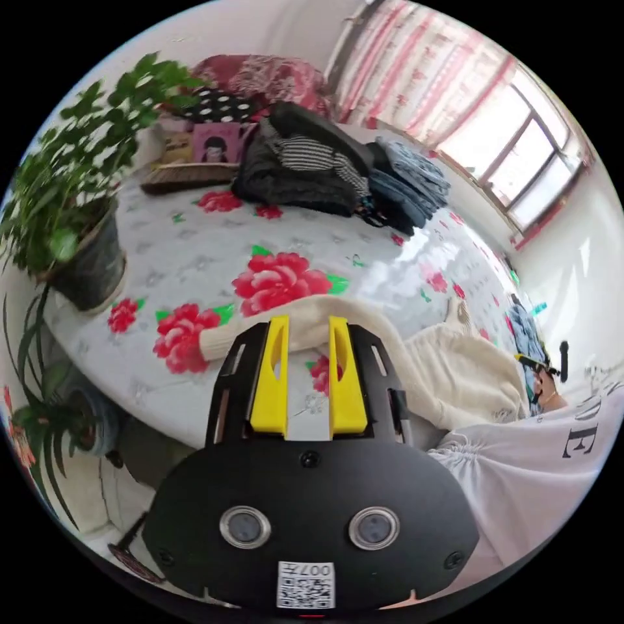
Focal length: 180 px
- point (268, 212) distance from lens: 52 cm
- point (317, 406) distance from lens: 31 cm
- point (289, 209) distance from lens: 55 cm
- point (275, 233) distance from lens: 48 cm
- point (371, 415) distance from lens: 7 cm
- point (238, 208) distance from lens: 50 cm
